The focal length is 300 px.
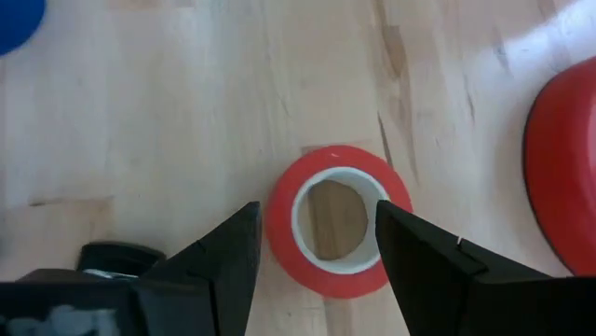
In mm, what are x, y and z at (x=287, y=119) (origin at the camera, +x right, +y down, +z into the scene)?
(-4, -24, 153)

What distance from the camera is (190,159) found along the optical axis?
14.4 centimetres

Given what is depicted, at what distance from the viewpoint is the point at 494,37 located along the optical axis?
0.590ft

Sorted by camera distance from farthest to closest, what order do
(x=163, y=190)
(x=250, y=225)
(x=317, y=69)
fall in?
(x=317, y=69)
(x=163, y=190)
(x=250, y=225)

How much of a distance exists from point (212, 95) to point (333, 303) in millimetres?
115

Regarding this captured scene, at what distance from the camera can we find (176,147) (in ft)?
0.471

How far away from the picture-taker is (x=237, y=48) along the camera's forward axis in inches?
6.16

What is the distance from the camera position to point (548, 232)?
6.23 inches

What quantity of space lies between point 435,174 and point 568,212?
2.53 inches

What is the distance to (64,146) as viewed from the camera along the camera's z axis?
0.137 metres

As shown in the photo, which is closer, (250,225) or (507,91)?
(250,225)

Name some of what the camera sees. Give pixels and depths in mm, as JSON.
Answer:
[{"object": "red tape roll", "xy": [337, 221], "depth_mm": 148}]

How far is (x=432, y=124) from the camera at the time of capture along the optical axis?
16.4 cm

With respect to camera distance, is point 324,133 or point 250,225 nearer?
point 250,225

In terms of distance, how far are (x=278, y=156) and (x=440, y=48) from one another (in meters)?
0.114

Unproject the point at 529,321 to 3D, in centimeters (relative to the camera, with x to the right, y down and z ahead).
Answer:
(3.9, 2.6, 5.0)

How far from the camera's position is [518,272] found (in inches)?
2.47

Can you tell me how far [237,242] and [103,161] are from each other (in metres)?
0.098
